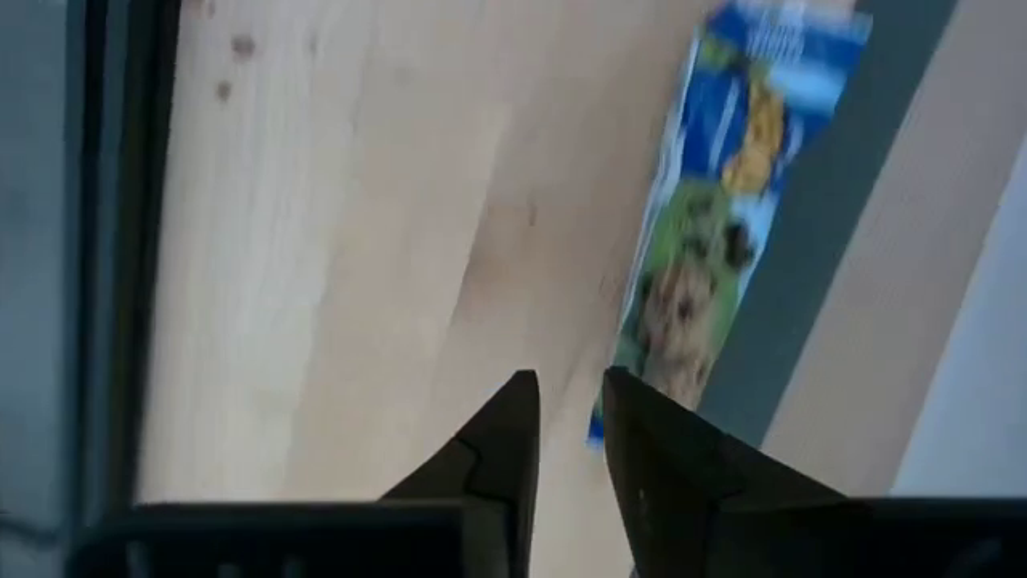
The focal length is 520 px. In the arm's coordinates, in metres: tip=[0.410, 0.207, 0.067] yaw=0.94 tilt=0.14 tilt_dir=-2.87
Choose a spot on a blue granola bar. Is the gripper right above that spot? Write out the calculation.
Blue granola bar: pixel (724, 225)
Going straight down, the gripper lands at: (571, 301)
Offset right in the picture ≈ 0.040 m
Offset up in the picture ≈ 0.029 m
Picture right, in the arm's axes = (cos(yaw), sin(yaw)) = (cos(0.94), sin(0.94)) = (0.590, 0.808)
Picture up, in the arm's axes = (-sin(yaw), cos(yaw)) = (-0.808, 0.590)
Move = offset right × picture right + offset up × picture up = 0.040 × (0.590, 0.808) + 0.029 × (-0.808, 0.590) = (0.000, 0.049) m
Goal = tip + move = (0.410, 0.207) + (0.000, 0.049) = (0.410, 0.256) m
Distance to move = √(0.000² + 0.049²) = 0.049 m
Lined up (within 0.02 m)? 0.049 ≥ 0.02, so no
